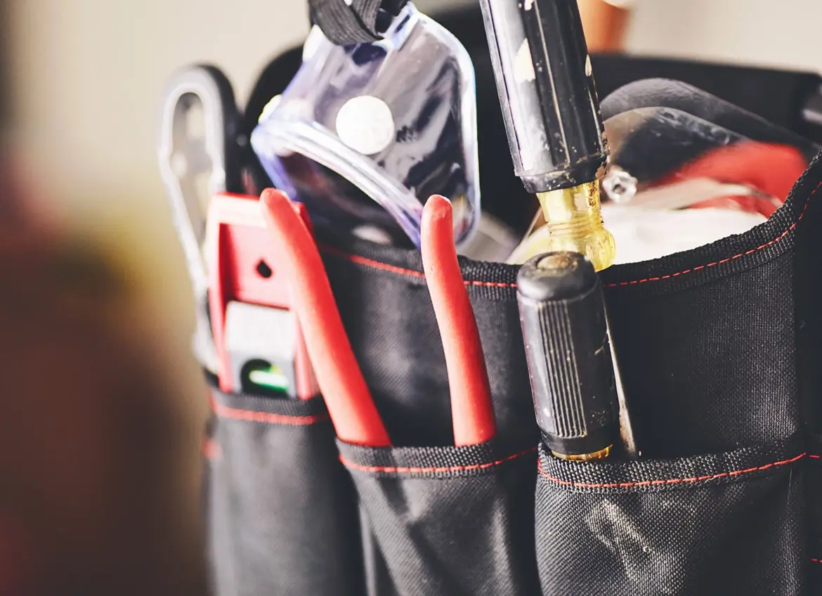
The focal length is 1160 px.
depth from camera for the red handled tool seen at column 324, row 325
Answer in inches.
17.5 in
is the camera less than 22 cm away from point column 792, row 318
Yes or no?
No
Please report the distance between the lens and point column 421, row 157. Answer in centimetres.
48.3 cm
